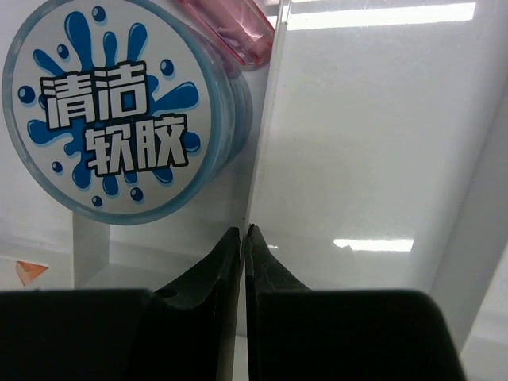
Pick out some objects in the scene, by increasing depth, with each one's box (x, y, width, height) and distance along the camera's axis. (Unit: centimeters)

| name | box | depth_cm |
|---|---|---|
| blue cleaning gel jar | [2, 0, 250, 225] | 8.7 |
| pink transparent bottle | [176, 0, 99, 67] | 13.7 |

